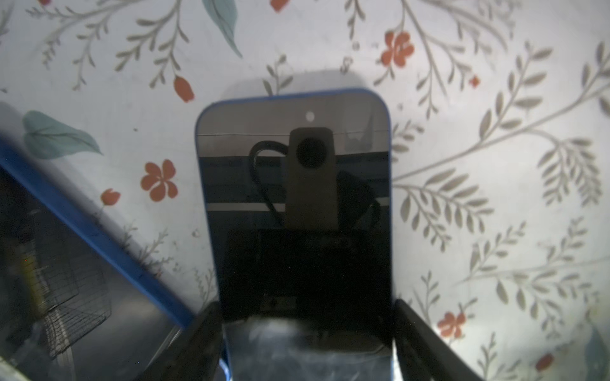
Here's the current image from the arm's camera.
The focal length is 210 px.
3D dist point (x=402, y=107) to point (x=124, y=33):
11.3 cm.
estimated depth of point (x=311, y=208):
8.4 cm.
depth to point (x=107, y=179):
9.2 cm.
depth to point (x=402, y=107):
8.5 cm.
